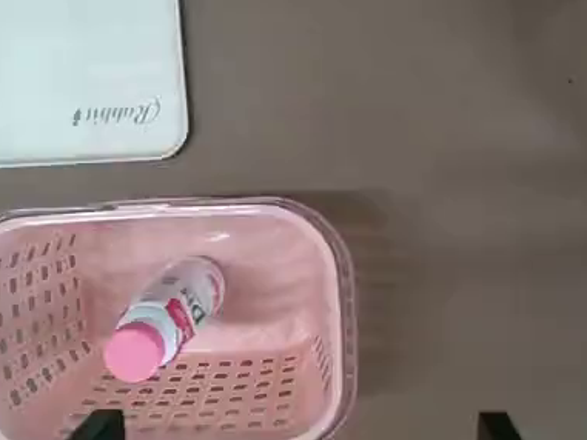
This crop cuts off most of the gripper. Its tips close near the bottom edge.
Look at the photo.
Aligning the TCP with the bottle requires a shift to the left.
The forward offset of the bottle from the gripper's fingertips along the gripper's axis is 28.3 cm.
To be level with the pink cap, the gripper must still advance 25.0 cm.
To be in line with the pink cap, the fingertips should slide 13.7 cm left.
